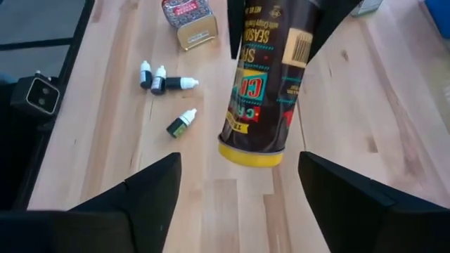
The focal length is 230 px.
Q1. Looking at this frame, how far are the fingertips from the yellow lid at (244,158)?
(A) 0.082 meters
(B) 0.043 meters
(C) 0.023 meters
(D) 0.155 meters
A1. (B) 0.043 meters

